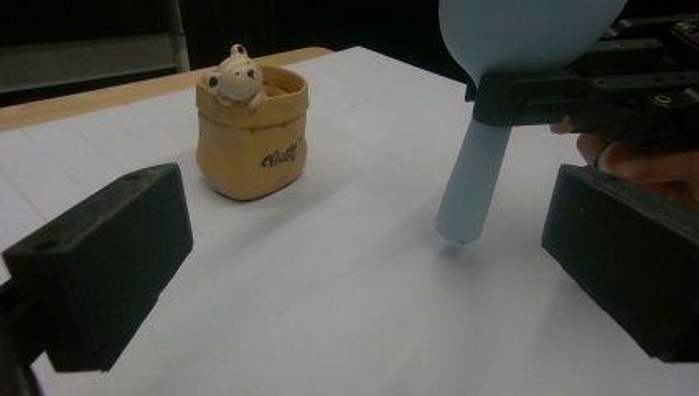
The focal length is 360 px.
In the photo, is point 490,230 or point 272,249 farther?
point 490,230

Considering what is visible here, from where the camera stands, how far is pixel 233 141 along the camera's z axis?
238 millimetres

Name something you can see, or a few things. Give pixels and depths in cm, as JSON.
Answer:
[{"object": "small tan pouch", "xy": [251, 137], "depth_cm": 23.7}]

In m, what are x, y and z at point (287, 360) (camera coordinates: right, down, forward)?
(-0.031, 0.080, 0.175)

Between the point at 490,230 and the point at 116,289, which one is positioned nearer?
the point at 116,289

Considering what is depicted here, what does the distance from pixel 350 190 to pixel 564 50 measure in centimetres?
18.3

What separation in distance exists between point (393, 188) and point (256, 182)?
0.375ft

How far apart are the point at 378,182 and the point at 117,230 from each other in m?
0.257

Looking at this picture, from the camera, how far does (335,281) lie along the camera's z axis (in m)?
0.219

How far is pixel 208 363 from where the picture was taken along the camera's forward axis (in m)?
0.169

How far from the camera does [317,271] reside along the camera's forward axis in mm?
223

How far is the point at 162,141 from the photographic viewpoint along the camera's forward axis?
0.320 metres

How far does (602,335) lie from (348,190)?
0.194 m

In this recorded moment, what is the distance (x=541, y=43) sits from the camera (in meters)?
0.140

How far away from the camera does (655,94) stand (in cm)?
14.3

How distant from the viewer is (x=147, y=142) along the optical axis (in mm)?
314

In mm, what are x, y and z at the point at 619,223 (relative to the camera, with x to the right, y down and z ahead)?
(50, 5, 65)

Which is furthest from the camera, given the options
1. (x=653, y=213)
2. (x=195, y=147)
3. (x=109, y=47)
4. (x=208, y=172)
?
(x=109, y=47)
